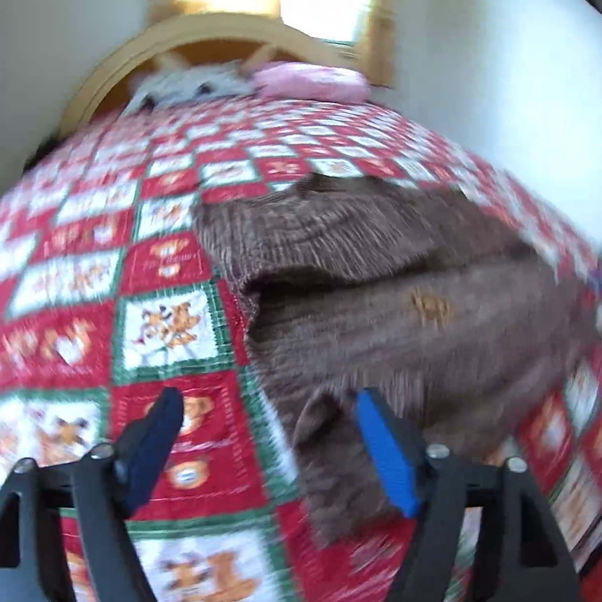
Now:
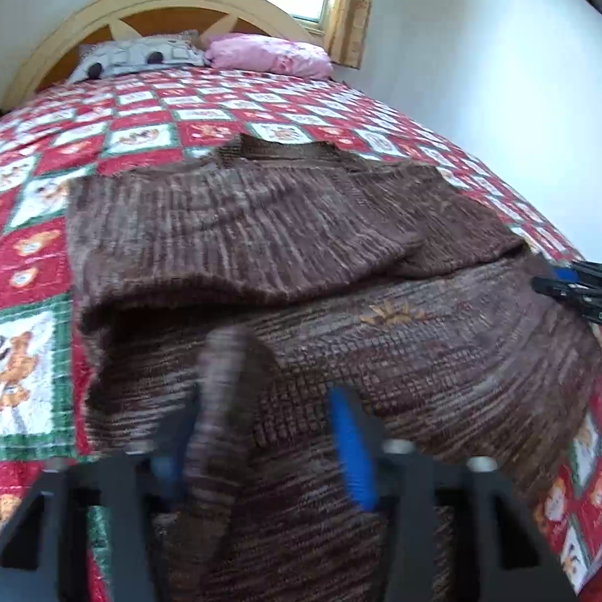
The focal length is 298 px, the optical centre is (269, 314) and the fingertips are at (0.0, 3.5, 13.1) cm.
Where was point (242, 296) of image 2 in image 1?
[331, 279]
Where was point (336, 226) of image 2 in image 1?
[383, 239]
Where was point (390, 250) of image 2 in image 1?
[419, 254]
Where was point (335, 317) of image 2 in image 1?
[386, 294]
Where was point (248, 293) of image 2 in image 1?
[334, 278]
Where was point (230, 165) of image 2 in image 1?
[306, 197]
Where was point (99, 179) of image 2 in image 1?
[214, 206]
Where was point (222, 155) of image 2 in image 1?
[299, 189]
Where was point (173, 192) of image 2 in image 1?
[272, 217]
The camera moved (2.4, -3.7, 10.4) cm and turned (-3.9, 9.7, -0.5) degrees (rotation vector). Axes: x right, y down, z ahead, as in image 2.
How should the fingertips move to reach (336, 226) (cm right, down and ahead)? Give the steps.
Same point in image 1: (383, 239)
Lens distortion: small
Corrected for the turn = (383, 239) rotated by (3.9, -9.7, 0.5) degrees = (330, 222)
Parallax in x = 330 - 336 = -6 px, too small to triangulate
Depth by eye ~ 20.3 cm
Right of the camera ~ 4.8 cm
Down from the camera ~ -6.3 cm
Offset = (right, down, depth) - fingertips = (4.8, -6.3, 20.3) - (0.0, 3.5, 13.1) = (4.8, -9.8, 7.2) cm
Between the fingers? no
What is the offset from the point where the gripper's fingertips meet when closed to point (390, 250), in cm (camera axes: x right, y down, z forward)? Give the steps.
Same point in image 1: (419, 254)
Lens distortion: too large to triangulate
Depth by eye ~ 18.0 cm
Right of the camera ~ 7.9 cm
Down from the camera ~ -4.2 cm
Offset = (right, down, depth) - fingertips = (7.9, -4.2, 18.0) - (0.0, 3.5, 13.1) = (7.9, -7.7, 4.9) cm
Between the fingers? no
